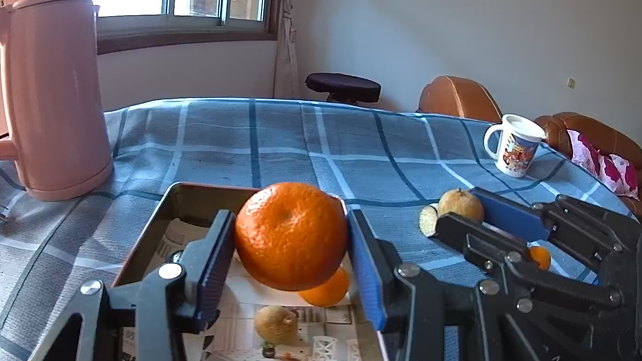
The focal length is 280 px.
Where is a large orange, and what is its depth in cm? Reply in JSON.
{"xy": [292, 236], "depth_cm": 9.8}
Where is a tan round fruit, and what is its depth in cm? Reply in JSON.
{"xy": [276, 325], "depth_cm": 14.1}
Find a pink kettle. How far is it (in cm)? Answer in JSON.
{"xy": [53, 97], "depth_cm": 21.9}
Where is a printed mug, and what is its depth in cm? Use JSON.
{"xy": [514, 150], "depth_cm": 39.3}
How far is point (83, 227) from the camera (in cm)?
20.8
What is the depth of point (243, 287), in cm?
18.8
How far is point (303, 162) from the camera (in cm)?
37.0
